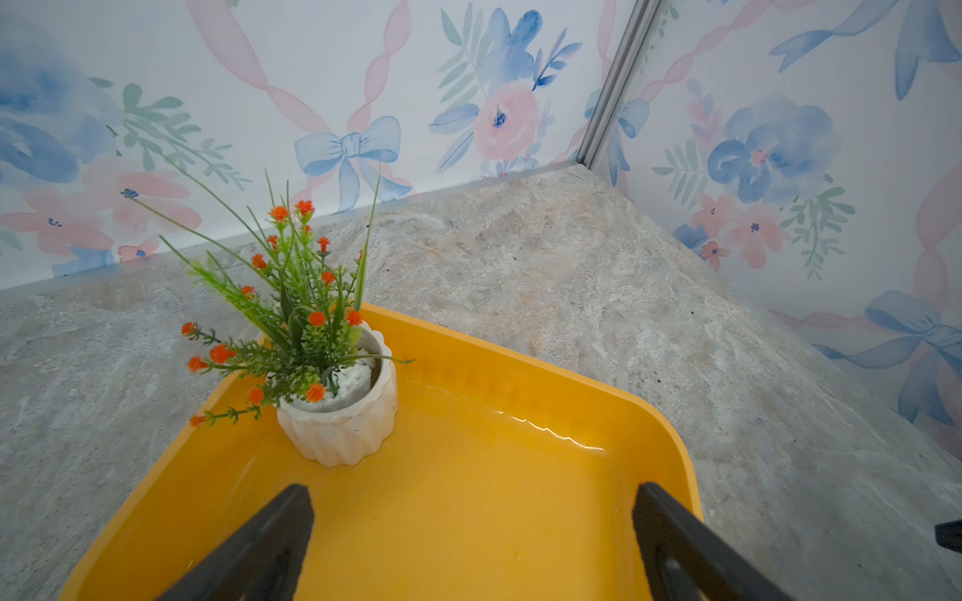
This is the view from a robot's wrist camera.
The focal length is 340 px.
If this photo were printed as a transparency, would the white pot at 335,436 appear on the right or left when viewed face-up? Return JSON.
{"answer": "left"}

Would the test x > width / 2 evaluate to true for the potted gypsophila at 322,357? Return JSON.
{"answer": "no"}

